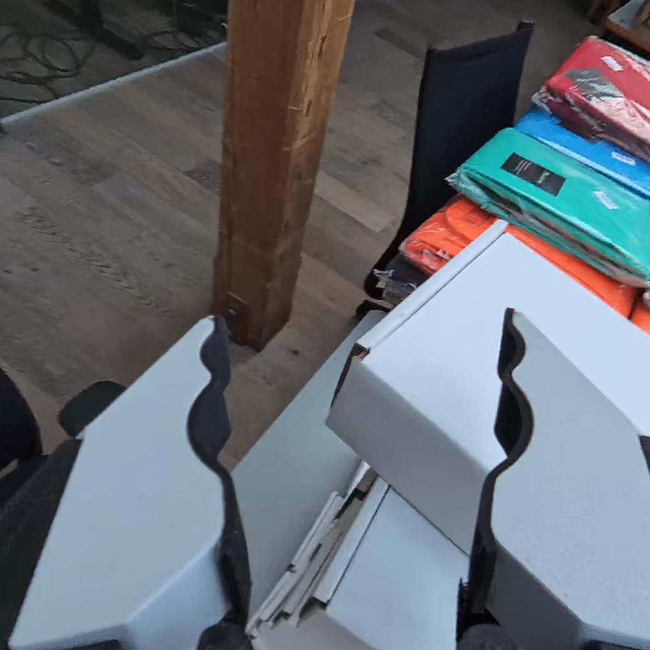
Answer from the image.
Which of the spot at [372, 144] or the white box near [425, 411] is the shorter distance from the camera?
white box near [425, 411]
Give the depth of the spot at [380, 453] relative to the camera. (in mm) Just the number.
194
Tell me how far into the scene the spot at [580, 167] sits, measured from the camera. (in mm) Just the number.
937
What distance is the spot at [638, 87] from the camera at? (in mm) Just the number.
1082
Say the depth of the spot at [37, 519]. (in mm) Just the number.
78
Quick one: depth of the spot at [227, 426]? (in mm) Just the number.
111
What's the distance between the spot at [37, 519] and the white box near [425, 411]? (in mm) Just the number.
116
